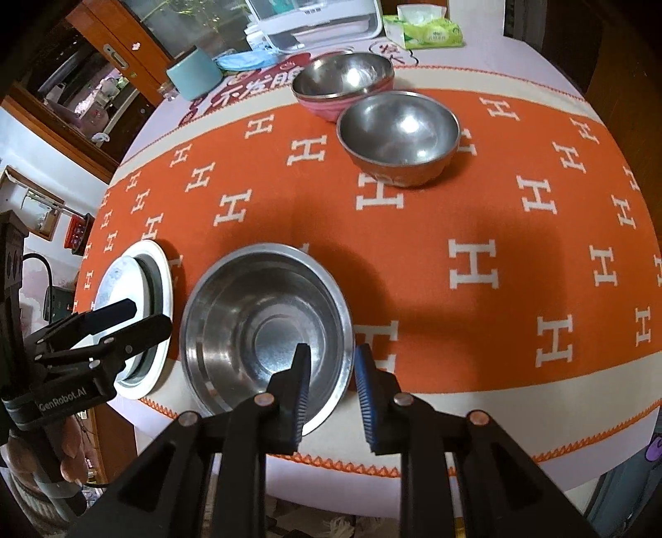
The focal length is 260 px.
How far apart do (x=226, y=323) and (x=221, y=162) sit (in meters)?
0.24

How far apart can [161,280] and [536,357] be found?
1.340ft

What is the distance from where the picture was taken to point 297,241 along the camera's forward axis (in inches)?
9.63

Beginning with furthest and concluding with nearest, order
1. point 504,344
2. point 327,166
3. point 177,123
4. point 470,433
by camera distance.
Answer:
point 177,123, point 327,166, point 504,344, point 470,433

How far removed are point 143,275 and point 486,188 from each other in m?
0.40

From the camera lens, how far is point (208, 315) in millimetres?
210

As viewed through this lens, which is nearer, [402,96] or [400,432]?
[400,432]

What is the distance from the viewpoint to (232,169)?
30.3 centimetres

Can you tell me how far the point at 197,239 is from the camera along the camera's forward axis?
11.23 inches

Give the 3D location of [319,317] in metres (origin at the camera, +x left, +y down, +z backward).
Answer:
(0.011, 0.027, -0.212)

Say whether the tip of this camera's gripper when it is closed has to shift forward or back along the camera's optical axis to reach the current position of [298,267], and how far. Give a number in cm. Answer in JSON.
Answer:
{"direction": "forward", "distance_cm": 5.8}

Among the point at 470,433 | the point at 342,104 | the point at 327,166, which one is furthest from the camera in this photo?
the point at 327,166

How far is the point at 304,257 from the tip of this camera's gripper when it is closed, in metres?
0.08

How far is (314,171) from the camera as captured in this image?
263 millimetres

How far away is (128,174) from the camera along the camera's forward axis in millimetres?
431

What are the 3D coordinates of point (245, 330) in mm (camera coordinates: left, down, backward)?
(83, 44, -232)

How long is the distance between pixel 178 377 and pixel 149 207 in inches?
11.82

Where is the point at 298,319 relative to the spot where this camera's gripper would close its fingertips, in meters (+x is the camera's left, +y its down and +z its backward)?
(0.031, -0.006, -0.092)

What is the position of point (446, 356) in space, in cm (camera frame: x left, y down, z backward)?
(-9.2, 5.8, -18.4)

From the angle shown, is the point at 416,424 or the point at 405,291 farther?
the point at 405,291

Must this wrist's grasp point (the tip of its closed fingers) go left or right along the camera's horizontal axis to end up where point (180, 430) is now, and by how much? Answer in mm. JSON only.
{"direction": "left", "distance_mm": 49}

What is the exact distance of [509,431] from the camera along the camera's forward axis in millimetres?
150

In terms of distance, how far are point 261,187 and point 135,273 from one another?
0.21m

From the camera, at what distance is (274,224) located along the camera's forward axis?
0.845 feet

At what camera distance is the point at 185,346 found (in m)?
0.19

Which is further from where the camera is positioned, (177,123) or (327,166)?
(177,123)

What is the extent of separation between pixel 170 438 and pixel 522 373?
9.36 inches
